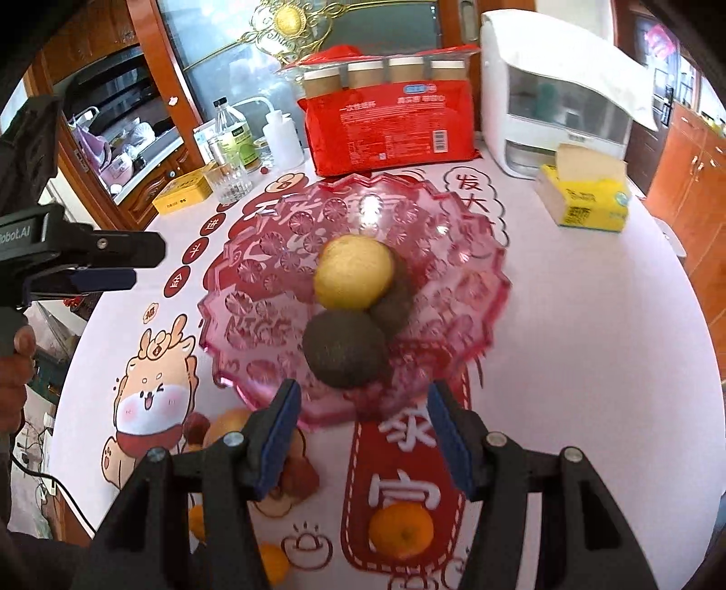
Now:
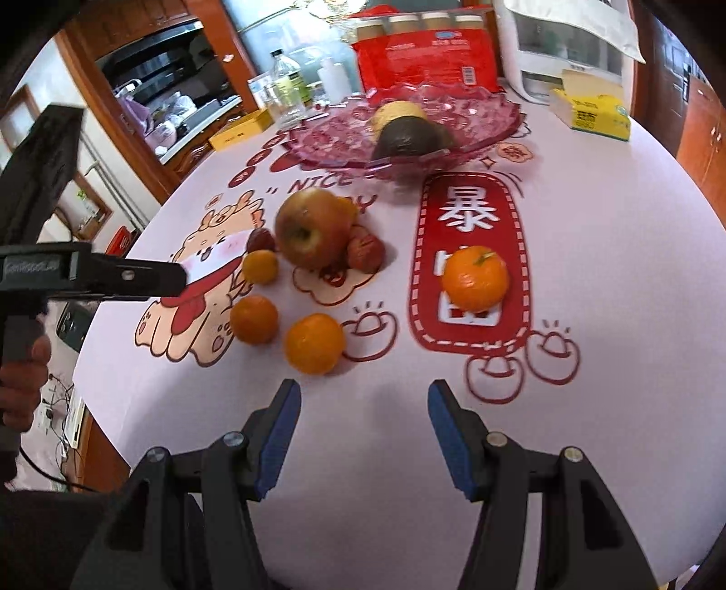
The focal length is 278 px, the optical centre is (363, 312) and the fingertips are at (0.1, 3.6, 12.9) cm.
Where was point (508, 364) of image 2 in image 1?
[427, 584]
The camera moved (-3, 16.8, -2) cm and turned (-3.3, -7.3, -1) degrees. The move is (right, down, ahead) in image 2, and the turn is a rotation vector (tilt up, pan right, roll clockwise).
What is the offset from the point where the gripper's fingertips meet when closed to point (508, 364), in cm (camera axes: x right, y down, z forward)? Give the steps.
In image 1: (427, 584)
Lens distortion: too large to triangulate
Estimated depth ≈ 15.8 cm
Right of the camera ≈ 9.3 cm
Down from the camera ≈ 3.3 cm
From the fingertips = (right, down, depth) - fingertips = (9.3, 3.3, 15.8) - (0.1, 3.6, 12.9) = (9.2, -0.3, 2.9) cm
If I closed now, would that point be between the fingertips? no
